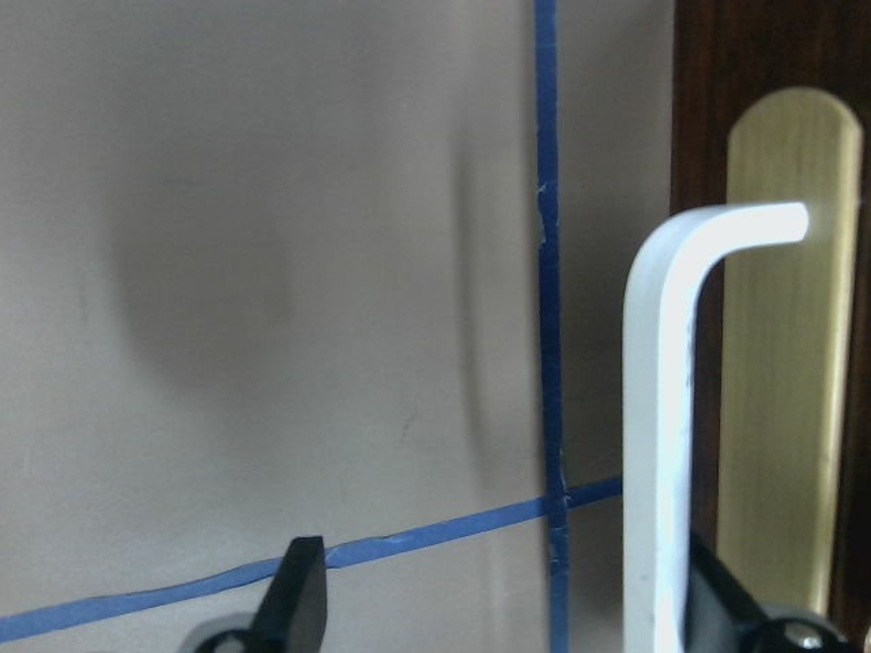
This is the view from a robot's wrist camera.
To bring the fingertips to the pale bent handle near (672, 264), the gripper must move 4 centimeters right, 7 centimeters up and 2 centimeters back.
